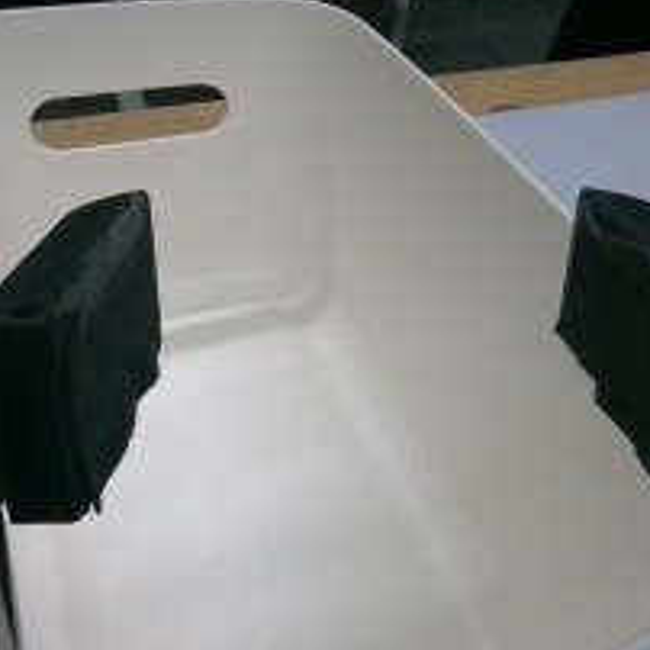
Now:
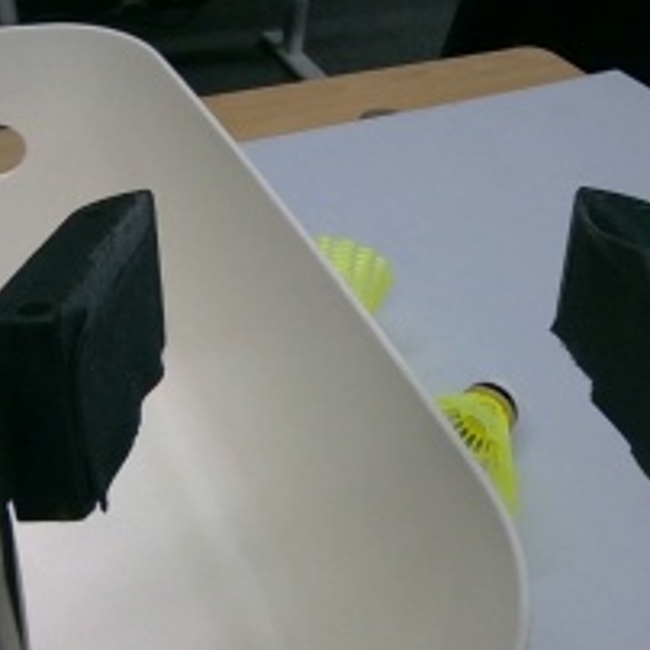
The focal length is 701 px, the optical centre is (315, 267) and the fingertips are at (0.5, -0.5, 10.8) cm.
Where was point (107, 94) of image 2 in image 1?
[308, 64]
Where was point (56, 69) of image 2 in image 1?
[264, 36]
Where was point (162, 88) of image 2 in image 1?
[372, 58]
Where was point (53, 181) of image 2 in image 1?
[246, 142]
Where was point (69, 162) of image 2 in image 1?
[263, 125]
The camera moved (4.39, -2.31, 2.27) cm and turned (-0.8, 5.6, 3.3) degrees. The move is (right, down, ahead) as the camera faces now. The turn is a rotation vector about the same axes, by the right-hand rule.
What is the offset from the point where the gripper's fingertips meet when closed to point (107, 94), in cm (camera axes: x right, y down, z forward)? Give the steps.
In image 1: (308, 64)
Lens distortion: small
With the camera's turn undone = (308, 64) rotated by (0.8, -5.6, -3.3) degrees = (227, 55)
Shift in x = 227 - 107 = 120 px
Pixels from centre = 227 - 315 = -88 px
Depth = (focal length * move right - pixels from centre * move ahead) / shift = (701 * 4.39 - (-88) * 2.27) / 120 = (3077.39 - (-199.76)) / 120 = 3277.15 / 120 = 27.3 cm
Right of the camera = (x - centre x) * depth / focal length = (107 - 315) * 27.3 / 701 = -8.1 cm
Down from the camera = (y - centre y) * depth / focal length = (94 - 267) * 27.3 / 701 = -6.7 cm
From the fingertips = (right, down, depth) - fingertips = (-8.1, -6.7, 27.3) - (0.5, -0.5, 10.8) = (-8.6, -6.2, 16.5) cm
Between the fingers? no
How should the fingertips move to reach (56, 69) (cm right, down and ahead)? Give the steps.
In image 1: (264, 36)
Lens distortion: small
With the camera's turn undone = (264, 36) rotated by (0.8, -5.6, -3.3) degrees = (180, 27)
Shift in x = 180 - 56 = 124 px
Pixels from centre = 180 - 315 = -135 px
Depth = (focal length * move right - pixels from centre * move ahead) / shift = (701 * 4.39 - (-135) * 2.27) / 124 = (3077.39 - (-306.45)) / 124 = 3383.84 / 124 = 27.3 cm
Right of the camera = (x - centre x) * depth / focal length = (56 - 315) * 27.3 / 701 = -10.1 cm
Down from the camera = (y - centre y) * depth / focal length = (69 - 267) * 27.3 / 701 = -7.7 cm
From the fingertips = (right, down, depth) - fingertips = (-10.1, -7.7, 27.3) - (0.5, -0.5, 10.8) = (-10.6, -7.2, 16.5) cm
Between the fingers? no
